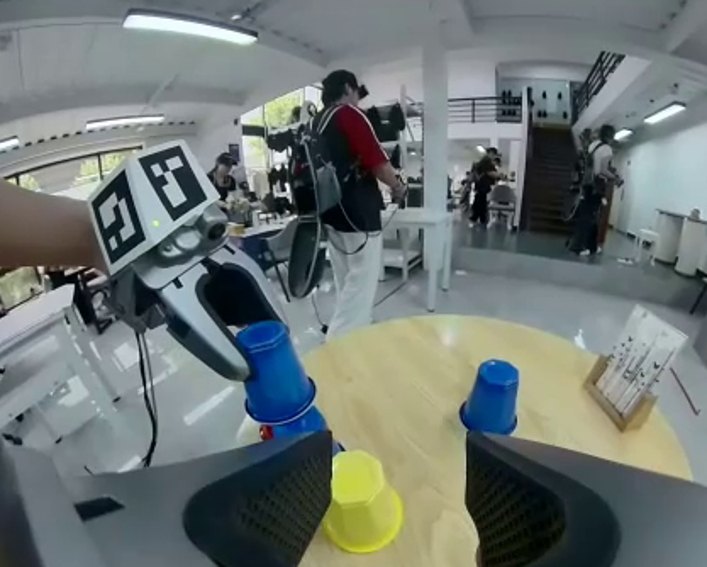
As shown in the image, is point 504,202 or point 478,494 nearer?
point 478,494

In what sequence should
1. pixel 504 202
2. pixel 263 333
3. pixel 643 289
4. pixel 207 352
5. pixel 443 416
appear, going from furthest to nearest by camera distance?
1. pixel 504 202
2. pixel 643 289
3. pixel 443 416
4. pixel 263 333
5. pixel 207 352

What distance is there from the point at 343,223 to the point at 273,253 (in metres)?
1.364

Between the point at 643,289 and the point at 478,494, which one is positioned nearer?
the point at 478,494

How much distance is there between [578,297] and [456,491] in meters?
2.806

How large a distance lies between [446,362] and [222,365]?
32.9 cm

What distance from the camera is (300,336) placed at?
1.932 metres

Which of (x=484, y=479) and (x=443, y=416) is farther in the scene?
(x=443, y=416)

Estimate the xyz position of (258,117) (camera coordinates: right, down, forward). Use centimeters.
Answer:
(-188.2, -312.1, 450.8)

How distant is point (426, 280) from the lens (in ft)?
8.742

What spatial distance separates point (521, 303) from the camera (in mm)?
2019

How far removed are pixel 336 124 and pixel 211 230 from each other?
1.098m

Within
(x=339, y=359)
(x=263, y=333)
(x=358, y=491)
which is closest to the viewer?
(x=358, y=491)

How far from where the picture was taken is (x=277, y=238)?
233.9cm

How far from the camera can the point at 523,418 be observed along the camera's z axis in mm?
253

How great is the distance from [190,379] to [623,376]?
2055mm

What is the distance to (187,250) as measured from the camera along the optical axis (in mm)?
196

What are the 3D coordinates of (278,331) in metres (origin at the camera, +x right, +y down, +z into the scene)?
(-0.066, 0.041, 0.224)

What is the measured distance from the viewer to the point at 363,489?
0.496 ft

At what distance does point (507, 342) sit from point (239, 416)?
53.35 inches

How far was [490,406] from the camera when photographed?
0.768ft

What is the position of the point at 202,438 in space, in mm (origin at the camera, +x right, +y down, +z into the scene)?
(-794, 751, 1114)

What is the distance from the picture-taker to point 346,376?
0.390 m
